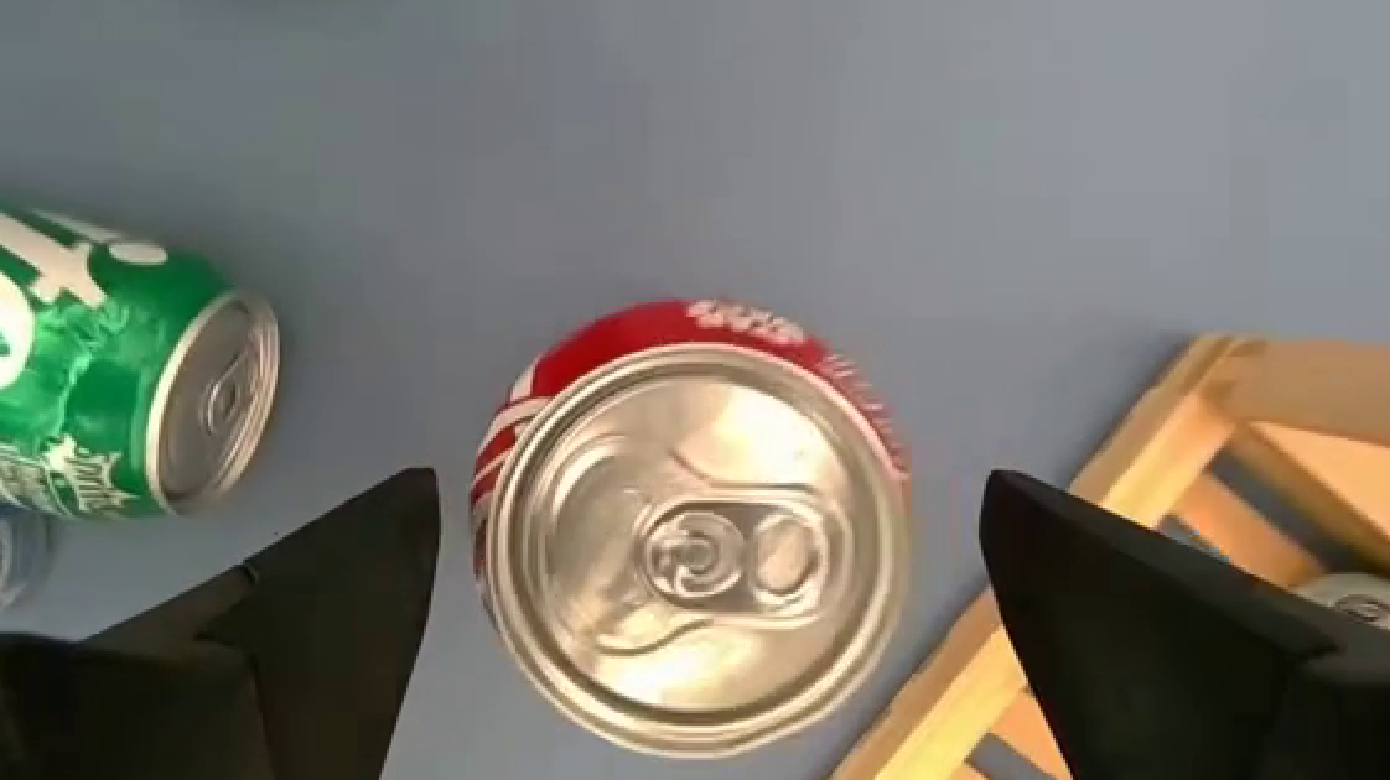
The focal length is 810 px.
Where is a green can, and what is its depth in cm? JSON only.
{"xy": [58, 352], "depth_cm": 15.2}
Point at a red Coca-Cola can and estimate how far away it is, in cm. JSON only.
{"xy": [692, 486], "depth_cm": 10.3}
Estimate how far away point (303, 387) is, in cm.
21.3
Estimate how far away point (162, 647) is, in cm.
5.9
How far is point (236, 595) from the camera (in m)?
0.068
